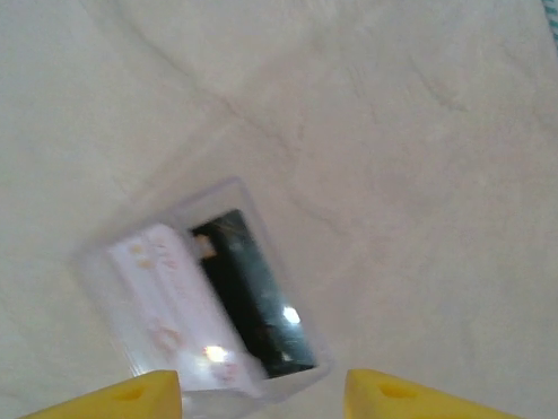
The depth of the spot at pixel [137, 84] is 25 cm.
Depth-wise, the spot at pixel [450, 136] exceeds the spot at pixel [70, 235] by 11 cm.
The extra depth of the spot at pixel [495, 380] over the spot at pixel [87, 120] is 9 cm.
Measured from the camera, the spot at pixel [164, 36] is 25 cm away.
